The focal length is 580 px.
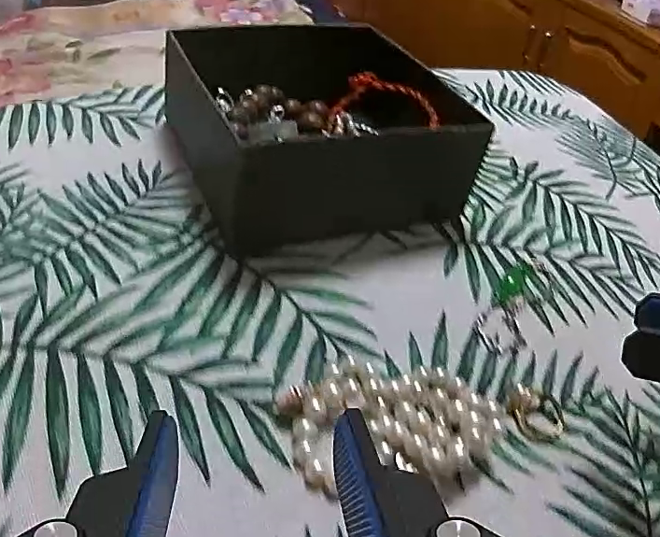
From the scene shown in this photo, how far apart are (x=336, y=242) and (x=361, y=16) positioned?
2039 millimetres

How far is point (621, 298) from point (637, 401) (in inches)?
2.65

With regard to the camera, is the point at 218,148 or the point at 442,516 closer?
the point at 442,516

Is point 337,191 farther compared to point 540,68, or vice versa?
point 540,68

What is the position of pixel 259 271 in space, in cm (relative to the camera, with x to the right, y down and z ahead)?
(-3.0, 0.1, 24.3)

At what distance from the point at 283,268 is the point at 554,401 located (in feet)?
0.419

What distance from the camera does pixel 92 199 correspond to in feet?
0.844

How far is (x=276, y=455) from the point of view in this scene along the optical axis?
0.180 metres

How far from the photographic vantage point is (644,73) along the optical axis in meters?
1.139

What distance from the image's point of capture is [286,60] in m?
0.321

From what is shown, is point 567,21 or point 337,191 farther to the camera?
point 567,21

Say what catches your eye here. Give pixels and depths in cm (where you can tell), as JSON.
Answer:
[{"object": "red cord", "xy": [400, 91]}, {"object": "green pendant", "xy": [516, 289], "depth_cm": 26.4}, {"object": "black box", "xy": [324, 180], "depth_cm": 23.6}, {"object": "wooden cabinet", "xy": [539, 21], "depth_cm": 137.4}, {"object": "pearl necklace", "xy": [407, 413]}, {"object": "gold ring", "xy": [539, 417]}]

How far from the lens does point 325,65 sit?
1.097ft

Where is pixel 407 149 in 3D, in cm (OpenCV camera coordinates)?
(3.4, -5.1, 24.4)

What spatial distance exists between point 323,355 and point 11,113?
0.800 ft

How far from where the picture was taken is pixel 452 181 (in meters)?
0.273

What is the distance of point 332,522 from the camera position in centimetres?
16.7

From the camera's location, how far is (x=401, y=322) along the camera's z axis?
0.236 metres
